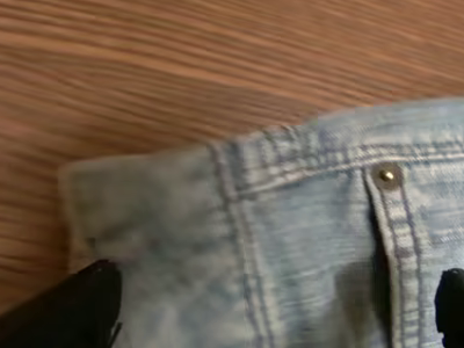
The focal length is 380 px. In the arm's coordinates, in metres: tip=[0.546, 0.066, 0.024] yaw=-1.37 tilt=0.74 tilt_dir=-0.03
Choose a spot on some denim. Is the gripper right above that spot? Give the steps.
Denim: at (282, 254)
Where the gripper would land: (263, 276)
Offset right in the image ≈ 0.005 m
Offset up in the image ≈ 0.006 m
Image right, in the arm's axes = (cos(yaw), sin(yaw)) = (cos(-1.37), sin(-1.37)) = (0.199, -0.980)
Image up, in the arm's axes = (-sin(yaw), cos(yaw)) = (0.980, 0.199)
Move = offset right × image right + offset up × image up = 0.005 × (0.199, -0.980) + 0.006 × (0.980, 0.199) = (0.007, -0.004) m
Target = tip + move = (0.546, 0.066) + (0.007, -0.004) = (0.553, 0.062) m
Length of the move = √(0.007² + (-0.004)²) = 0.008 m
Lined up (within 0.02 m)? 0.008 < 0.02, so yes
